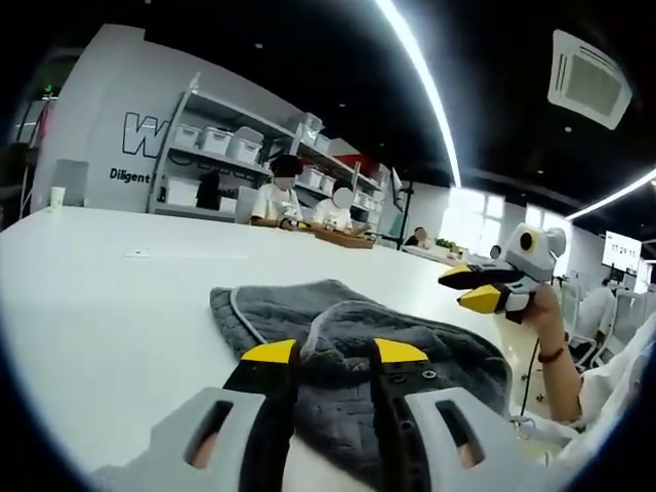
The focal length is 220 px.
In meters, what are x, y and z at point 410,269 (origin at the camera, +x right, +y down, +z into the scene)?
(0.383, 0.114, 1.004)

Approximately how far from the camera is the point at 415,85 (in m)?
2.06

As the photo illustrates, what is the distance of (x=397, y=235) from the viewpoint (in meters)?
2.16

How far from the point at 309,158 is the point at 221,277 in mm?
3327

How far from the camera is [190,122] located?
1.80 m

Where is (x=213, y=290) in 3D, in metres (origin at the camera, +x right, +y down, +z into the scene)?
(-0.146, 0.056, 0.237)

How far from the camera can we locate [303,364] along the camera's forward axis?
14.8 centimetres

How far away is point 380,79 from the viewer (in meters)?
2.12

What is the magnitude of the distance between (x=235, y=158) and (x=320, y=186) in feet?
4.81

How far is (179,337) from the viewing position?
157mm

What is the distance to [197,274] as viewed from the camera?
31.5cm

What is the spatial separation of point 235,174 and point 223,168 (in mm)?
209

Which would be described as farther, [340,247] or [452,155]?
[452,155]

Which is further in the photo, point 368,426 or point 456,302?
point 456,302

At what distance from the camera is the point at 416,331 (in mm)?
213

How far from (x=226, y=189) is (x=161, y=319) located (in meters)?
2.81

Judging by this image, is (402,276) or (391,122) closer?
(402,276)
